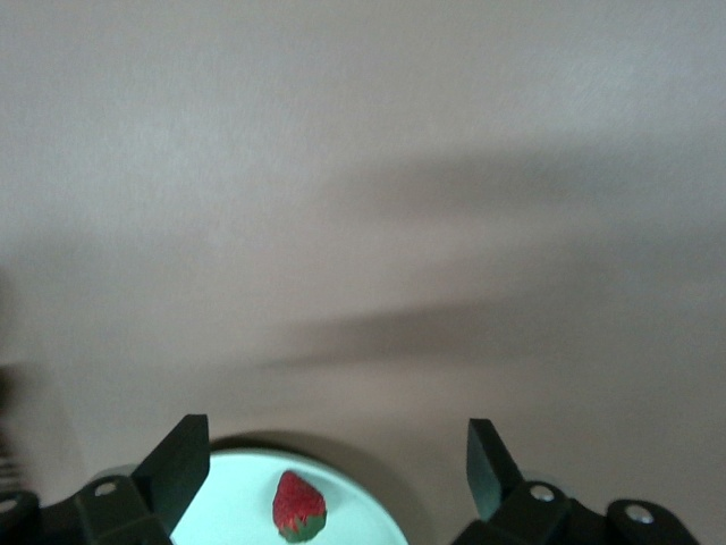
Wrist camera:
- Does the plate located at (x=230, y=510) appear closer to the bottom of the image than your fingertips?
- Yes.
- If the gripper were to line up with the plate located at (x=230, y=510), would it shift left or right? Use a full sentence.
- To center on the plate, the arm must translate left.
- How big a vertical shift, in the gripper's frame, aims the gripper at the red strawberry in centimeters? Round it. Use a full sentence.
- Viewed through the wrist-mounted camera, the red strawberry is displaced vertically from the gripper's boresight by 8 cm down.
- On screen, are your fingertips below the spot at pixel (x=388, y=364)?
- Yes.
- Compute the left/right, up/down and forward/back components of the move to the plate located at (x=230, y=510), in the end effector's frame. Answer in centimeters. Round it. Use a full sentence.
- Move the gripper 8 cm left, 10 cm down and 11 cm forward.
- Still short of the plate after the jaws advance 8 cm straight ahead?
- Yes.
